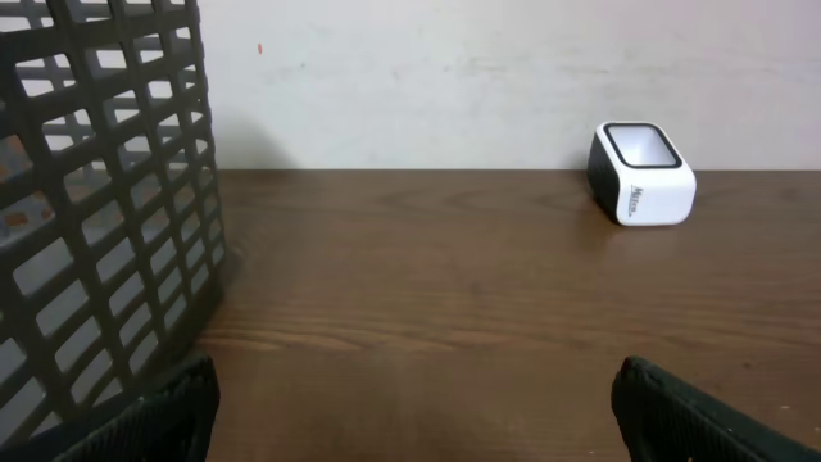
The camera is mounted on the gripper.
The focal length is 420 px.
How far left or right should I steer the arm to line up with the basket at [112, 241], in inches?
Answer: Left by 5.9 in
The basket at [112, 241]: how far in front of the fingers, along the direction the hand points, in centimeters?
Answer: 11.3 cm
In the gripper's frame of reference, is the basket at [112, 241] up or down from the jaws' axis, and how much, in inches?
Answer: Down by 0.9 in
